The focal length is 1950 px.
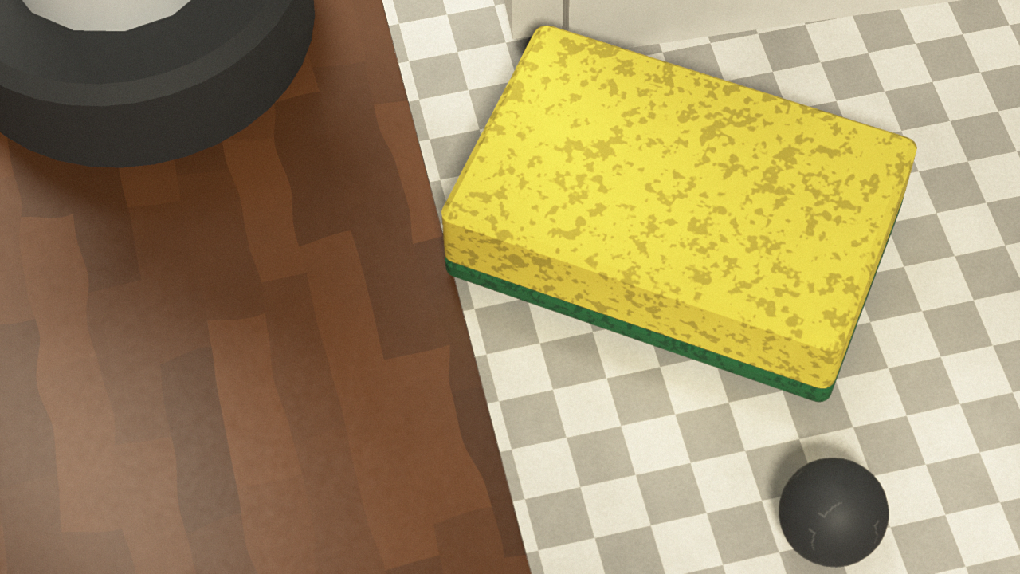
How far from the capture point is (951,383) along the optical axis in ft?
1.594

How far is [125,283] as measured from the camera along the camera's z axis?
508mm

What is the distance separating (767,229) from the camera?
478 mm

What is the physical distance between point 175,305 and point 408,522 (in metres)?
0.087

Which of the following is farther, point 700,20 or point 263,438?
point 700,20

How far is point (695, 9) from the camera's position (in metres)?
0.535

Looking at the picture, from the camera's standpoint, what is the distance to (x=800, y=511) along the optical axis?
0.445 metres

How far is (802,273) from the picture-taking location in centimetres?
47.1

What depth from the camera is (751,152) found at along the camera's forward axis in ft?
1.608

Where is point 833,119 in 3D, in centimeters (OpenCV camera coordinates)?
(8.2, -4.3, 49.5)

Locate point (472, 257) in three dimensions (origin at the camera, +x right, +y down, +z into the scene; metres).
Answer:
(-0.010, -0.008, 0.492)

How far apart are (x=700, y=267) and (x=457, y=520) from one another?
0.085 meters

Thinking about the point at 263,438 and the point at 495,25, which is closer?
the point at 263,438

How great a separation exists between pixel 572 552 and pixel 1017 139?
171 mm

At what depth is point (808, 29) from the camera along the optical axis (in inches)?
21.52

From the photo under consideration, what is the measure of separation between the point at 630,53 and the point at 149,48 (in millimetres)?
124
